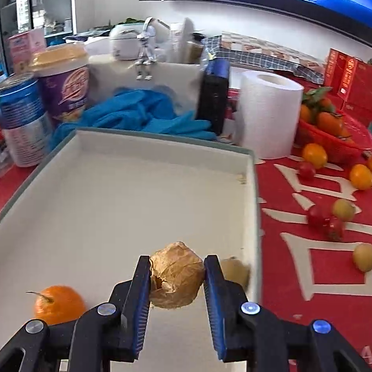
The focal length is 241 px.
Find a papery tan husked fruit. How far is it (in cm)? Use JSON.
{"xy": [177, 274], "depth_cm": 10.0}
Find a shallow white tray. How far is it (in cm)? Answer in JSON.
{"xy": [144, 186], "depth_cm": 24.3}
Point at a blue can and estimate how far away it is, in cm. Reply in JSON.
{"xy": [22, 119], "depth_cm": 22.0}
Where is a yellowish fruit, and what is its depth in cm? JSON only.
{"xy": [235, 270], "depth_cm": 15.3}
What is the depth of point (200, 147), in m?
0.253
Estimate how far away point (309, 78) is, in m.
1.279
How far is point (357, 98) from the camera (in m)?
1.048
